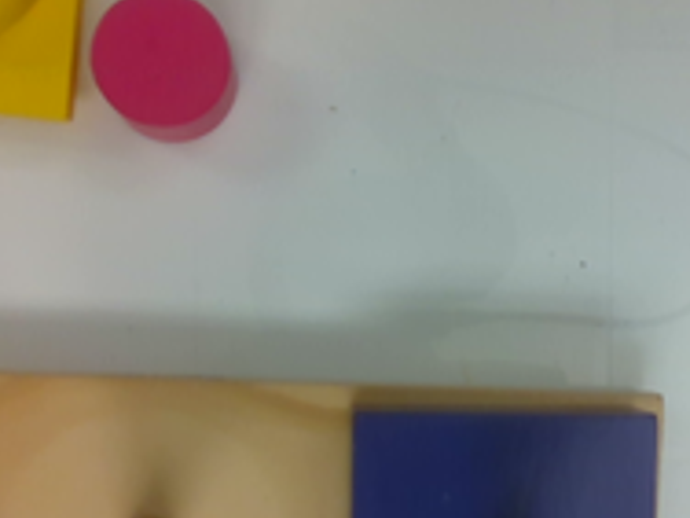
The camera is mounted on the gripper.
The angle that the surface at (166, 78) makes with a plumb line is 86 deg.
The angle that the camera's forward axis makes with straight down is 3 deg.
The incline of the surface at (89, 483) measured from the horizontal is 1 deg.
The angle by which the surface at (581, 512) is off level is 1 deg.
